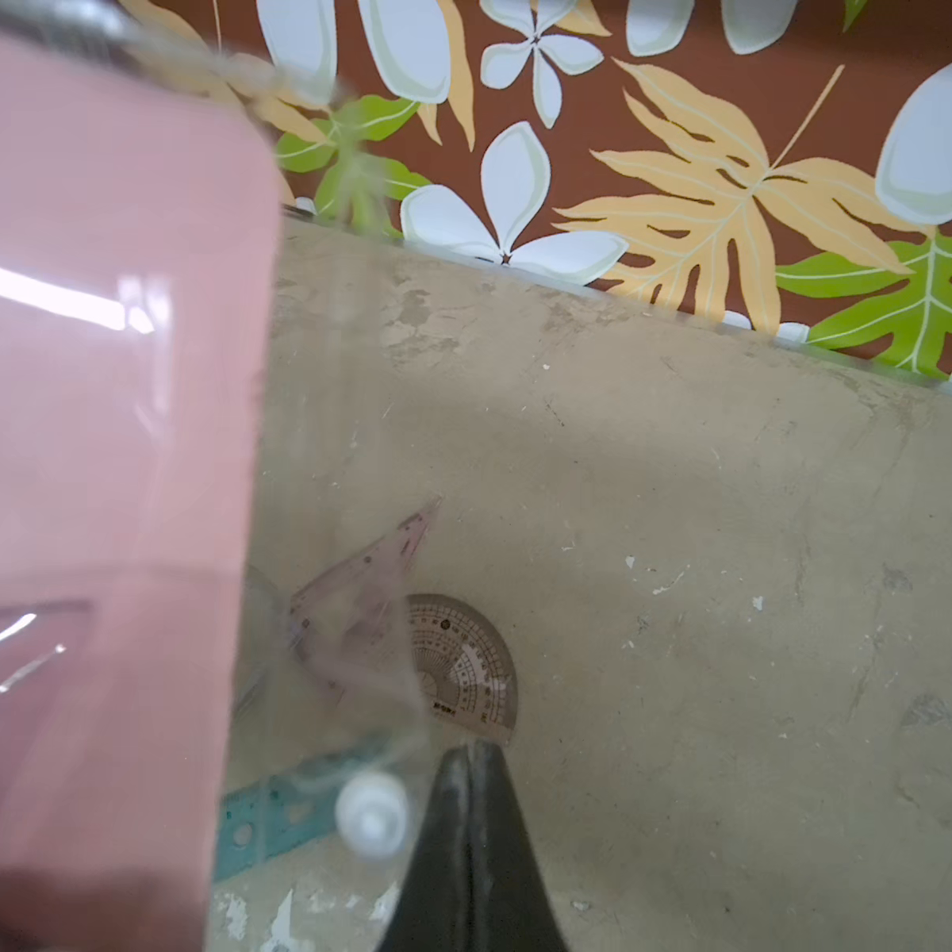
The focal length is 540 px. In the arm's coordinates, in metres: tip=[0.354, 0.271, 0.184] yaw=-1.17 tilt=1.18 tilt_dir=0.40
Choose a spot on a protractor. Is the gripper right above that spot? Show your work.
Protractor: pixel (465, 669)
Going straight down, the gripper lands at: (466, 889)
Offset right in the picture ≈ -0.001 m
Offset up in the picture ≈ 0.087 m
Picture right, in the arm's axes = (cos(yaw), sin(yaw)) = (cos(-1.17), sin(-1.17)) = (0.390, -0.921)
Picture up, in the arm's axes = (-sin(yaw), cos(yaw)) = (0.921, 0.390)
Move = offset right × picture right + offset up × picture up = -0.001 × (0.390, -0.921) + 0.087 × (0.921, 0.390) = (0.080, 0.035) m
New position = tip + move = (0.354, 0.271) + (0.080, 0.035) = (0.434, 0.306) m
Length of the move = √(0.080² + 0.035²) = 0.087 m
Lined up (within 0.02 m)? 0.087 ≥ 0.02, so no
